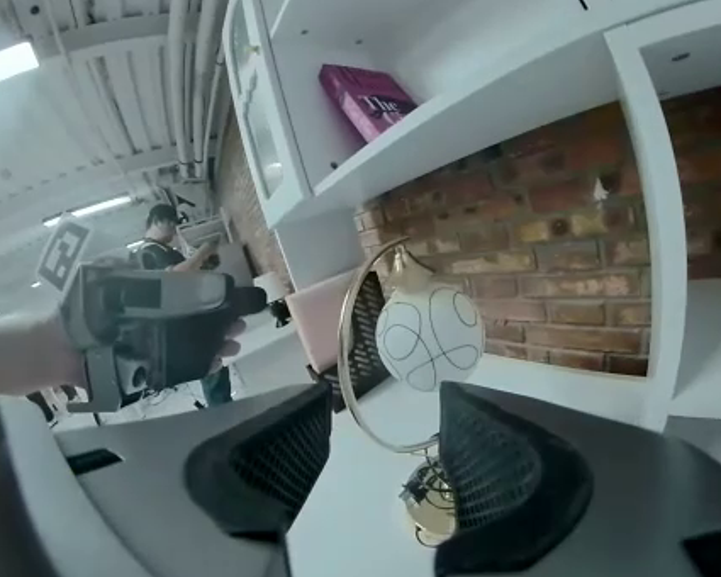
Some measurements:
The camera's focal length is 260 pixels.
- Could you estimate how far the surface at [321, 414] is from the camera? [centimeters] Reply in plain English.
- The surface at [321, 414] sits about 9.6 cm away.
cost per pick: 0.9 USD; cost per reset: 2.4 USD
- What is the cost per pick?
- The cost per pick is 0.9 USD.
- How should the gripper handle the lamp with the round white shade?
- Hold it gently by its curved metal frame and avoid squeezing the round shade, which may be fragile.
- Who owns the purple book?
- Can't tell from the photo.
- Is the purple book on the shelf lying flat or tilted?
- The purple book is tilted.
